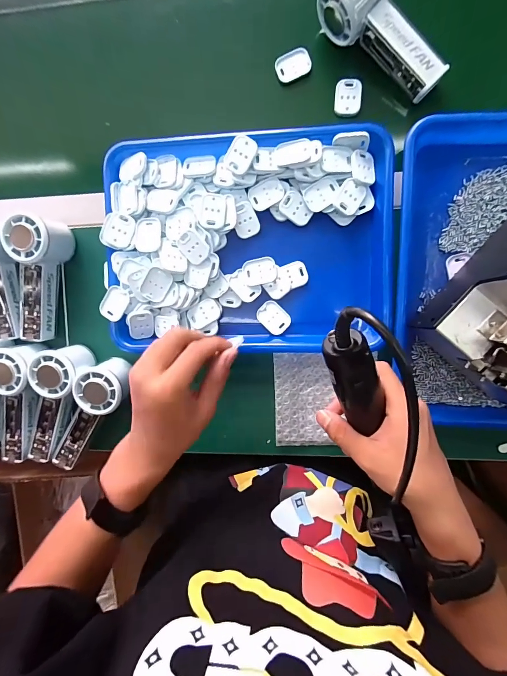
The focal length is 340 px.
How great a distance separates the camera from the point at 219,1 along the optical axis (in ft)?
1.318

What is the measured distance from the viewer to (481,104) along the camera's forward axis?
0.871 metres

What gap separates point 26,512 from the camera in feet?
2.226

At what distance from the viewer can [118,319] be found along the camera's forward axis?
16.18 inches

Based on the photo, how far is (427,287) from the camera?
39.1 centimetres

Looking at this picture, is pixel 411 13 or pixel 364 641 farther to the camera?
pixel 411 13

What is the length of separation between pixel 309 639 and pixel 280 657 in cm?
2.6

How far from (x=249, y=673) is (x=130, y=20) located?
656 millimetres

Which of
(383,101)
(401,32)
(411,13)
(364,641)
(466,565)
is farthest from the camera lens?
(411,13)

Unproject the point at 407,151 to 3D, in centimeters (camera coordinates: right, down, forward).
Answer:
(16.4, -20.0, 36.3)

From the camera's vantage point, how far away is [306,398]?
16.60 inches

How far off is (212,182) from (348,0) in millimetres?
220

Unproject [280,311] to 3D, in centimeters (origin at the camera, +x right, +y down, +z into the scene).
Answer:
(3.3, -3.3, 41.3)

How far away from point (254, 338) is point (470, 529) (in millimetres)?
276

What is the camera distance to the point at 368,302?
402mm

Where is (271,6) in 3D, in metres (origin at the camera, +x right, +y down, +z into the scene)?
(0.022, -0.389, 0.399)

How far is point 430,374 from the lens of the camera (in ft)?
1.307

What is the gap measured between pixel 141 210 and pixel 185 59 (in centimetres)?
22.9

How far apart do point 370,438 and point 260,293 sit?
0.672ft

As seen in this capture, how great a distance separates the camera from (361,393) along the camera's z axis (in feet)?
0.952

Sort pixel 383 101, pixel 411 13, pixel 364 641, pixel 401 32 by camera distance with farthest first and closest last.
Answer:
pixel 411 13
pixel 383 101
pixel 401 32
pixel 364 641

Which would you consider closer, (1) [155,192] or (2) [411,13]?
(1) [155,192]

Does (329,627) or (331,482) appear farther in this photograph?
(331,482)
